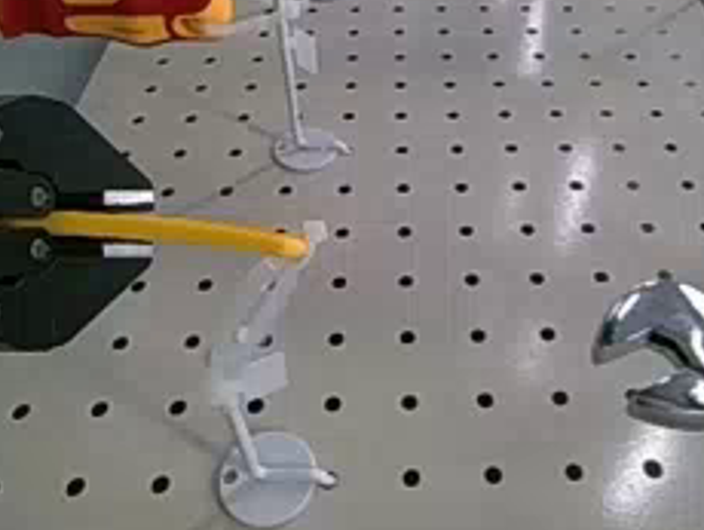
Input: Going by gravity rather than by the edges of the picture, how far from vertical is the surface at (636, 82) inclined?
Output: About 90°
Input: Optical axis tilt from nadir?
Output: About 39°
